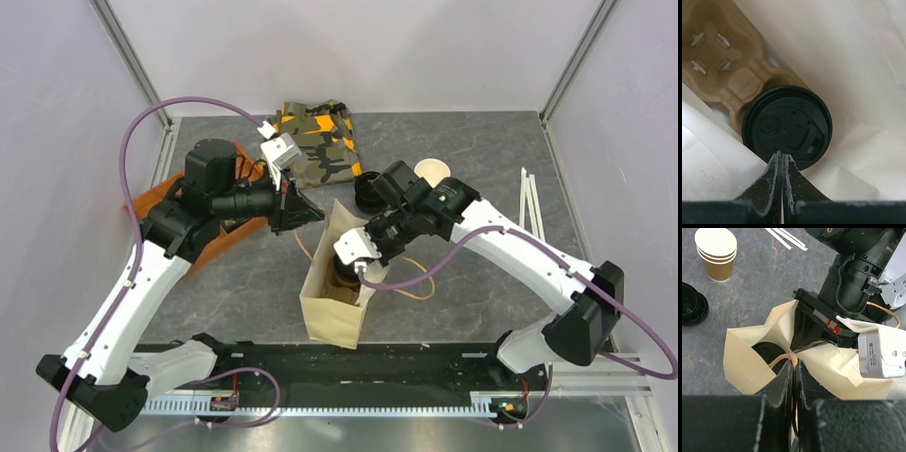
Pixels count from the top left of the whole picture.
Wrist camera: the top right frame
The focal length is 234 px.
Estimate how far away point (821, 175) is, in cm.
21.1
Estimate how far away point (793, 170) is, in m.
0.119
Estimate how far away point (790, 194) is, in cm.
8.9
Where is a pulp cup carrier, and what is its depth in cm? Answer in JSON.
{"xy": [706, 43], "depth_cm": 28.0}
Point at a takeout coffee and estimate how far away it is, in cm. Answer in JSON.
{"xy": [787, 127], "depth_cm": 21.2}
